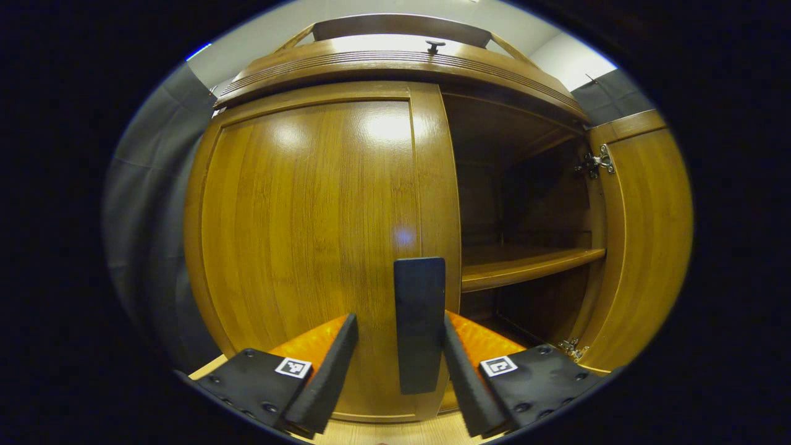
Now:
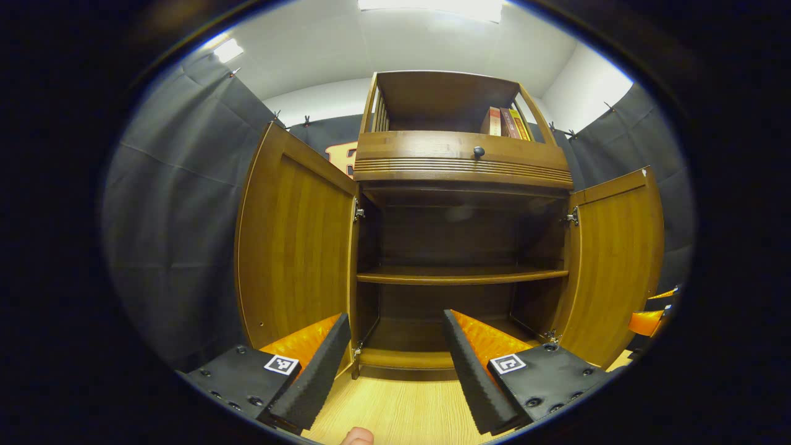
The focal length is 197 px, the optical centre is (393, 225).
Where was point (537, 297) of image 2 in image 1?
[546, 292]
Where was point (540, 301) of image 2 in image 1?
[549, 298]
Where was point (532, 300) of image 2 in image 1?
[533, 294]
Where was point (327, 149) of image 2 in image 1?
hidden
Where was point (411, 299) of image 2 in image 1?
hidden
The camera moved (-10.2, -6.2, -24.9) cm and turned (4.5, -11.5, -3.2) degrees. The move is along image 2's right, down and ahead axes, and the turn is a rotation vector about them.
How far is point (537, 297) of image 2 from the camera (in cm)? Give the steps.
In image 1: (546, 292)
Lens distortion: too large to triangulate
Depth ≈ 49.2 cm
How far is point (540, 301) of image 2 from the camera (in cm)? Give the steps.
In image 1: (549, 298)
Lens distortion: too large to triangulate
Depth ≈ 47.0 cm
